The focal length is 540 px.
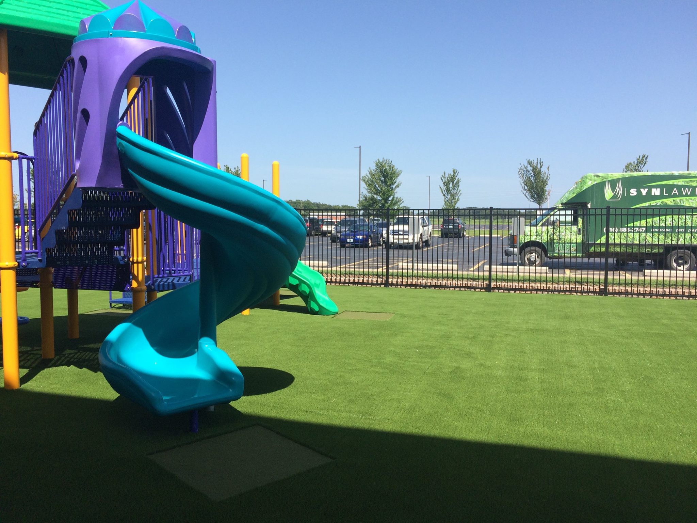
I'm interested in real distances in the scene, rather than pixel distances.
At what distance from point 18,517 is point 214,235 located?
7.15ft

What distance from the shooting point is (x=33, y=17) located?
5.66 m

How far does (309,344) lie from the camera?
7.58 meters

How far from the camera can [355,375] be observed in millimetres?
6000

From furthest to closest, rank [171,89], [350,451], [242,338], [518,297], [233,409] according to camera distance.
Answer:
1. [518,297]
2. [242,338]
3. [171,89]
4. [233,409]
5. [350,451]

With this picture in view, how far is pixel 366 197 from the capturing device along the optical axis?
170ft

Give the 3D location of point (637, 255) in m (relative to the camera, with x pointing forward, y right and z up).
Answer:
(16.80, 8.94, 0.17)

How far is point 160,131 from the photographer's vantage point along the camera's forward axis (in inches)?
249

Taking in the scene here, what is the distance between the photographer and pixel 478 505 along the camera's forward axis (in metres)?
3.21

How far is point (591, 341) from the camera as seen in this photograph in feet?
25.9

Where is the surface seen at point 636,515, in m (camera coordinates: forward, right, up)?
(3.11, 1.65, -1.45)

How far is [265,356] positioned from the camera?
22.6 feet

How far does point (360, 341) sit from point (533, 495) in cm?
456

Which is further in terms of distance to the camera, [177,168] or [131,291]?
[131,291]

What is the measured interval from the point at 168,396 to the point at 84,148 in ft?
7.91

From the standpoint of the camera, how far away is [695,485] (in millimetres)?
3477

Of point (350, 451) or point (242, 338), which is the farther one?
point (242, 338)

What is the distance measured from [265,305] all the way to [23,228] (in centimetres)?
573

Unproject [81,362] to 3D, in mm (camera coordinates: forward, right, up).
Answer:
(6574, -3229, -1225)

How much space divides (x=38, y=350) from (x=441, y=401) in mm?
5425

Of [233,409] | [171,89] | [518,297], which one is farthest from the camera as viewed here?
[518,297]

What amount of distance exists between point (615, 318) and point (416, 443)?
7.21 meters

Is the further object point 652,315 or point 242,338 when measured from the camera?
point 652,315
